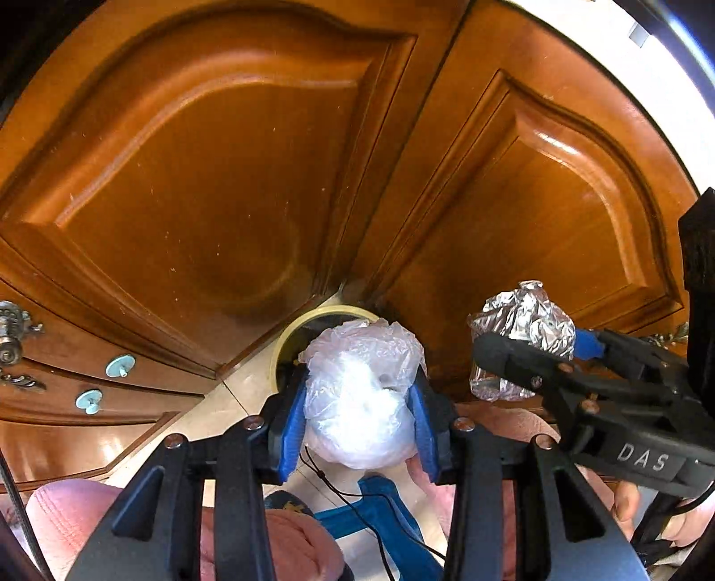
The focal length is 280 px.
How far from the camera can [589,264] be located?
0.608 feet

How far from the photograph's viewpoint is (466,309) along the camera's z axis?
0.368m

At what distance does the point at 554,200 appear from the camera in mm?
183

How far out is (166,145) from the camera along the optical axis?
0.096 metres

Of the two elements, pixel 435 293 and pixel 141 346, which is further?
pixel 435 293

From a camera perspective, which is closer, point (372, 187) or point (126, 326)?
point (126, 326)

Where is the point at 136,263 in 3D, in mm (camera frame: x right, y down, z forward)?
(-147, -25, 141)

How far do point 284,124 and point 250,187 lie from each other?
2.10 inches

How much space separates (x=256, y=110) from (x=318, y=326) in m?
0.435

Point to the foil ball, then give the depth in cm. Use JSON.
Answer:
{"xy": [523, 330], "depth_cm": 12.8}

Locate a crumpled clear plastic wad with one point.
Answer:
(362, 393)

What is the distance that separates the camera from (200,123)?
102mm

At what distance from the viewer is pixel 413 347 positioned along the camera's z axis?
11.0 cm

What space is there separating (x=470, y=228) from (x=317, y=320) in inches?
11.93

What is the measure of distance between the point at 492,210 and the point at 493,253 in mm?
52

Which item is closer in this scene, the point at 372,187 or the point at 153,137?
the point at 153,137

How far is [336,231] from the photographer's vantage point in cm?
37.1

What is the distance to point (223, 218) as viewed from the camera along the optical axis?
7.18 inches

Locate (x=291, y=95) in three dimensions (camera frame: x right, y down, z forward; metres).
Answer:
(-0.038, -0.122, 0.128)
